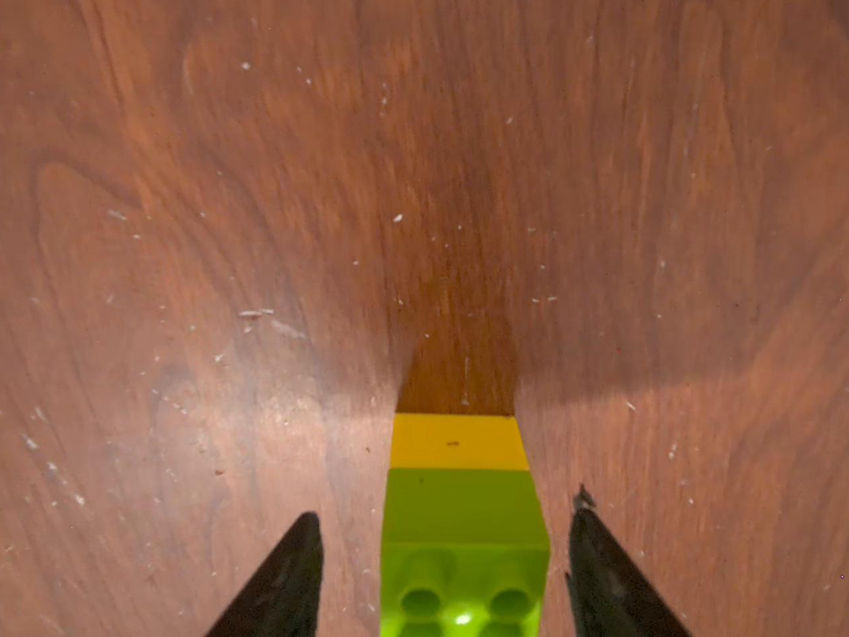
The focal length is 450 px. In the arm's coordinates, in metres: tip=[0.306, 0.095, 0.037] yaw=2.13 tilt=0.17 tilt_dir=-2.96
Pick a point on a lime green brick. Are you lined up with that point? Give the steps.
Lime green brick: pixel (465, 531)
Going straight down, the gripper lands at: (461, 544)
Offset right in the image: about 0.000 m
Offset up in the image: about 0.012 m
Image right, in the arm's axes = (cos(yaw), sin(yaw)) = (cos(2.13), sin(2.13)) = (-0.531, 0.848)
Image up, in the arm's axes = (-sin(yaw), cos(yaw)) = (-0.848, -0.531)
Move = offset right * image right + offset up * image up = 0.000 * (-0.531, 0.848) + 0.012 * (-0.848, -0.531) = (-0.010, -0.006) m
Target = tip + move = (0.306, 0.095) + (-0.010, -0.006) = (0.296, 0.089) m
Length of the move = sqrt((-0.010)^2 + (-0.006)^2) = 0.012 m
Lined up (within 0.02 m)? 0.012 < 0.02, so yes
